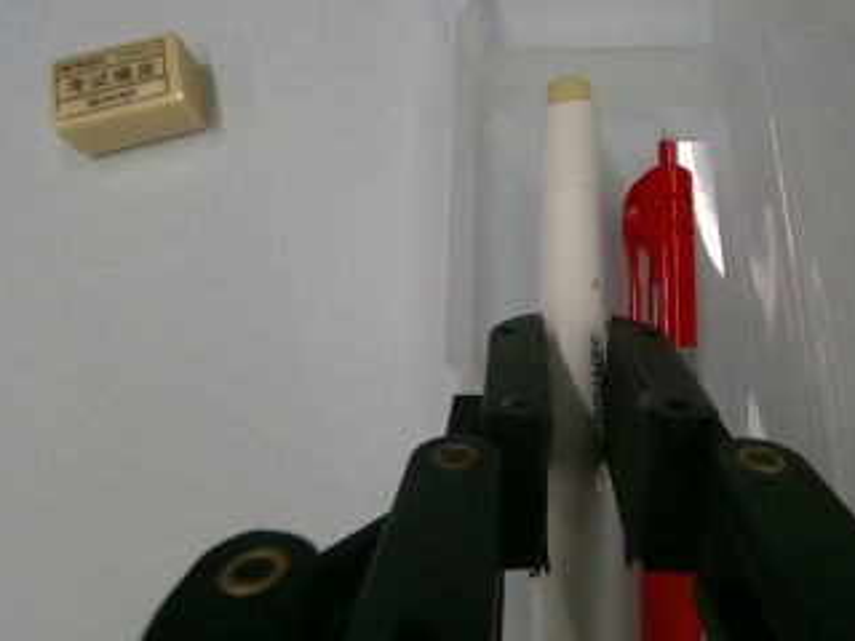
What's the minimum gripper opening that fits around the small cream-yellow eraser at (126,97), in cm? 2.4cm
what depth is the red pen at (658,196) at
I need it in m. 0.133m
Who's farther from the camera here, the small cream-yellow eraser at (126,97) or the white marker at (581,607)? the small cream-yellow eraser
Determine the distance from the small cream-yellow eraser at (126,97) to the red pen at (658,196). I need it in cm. 13.2cm
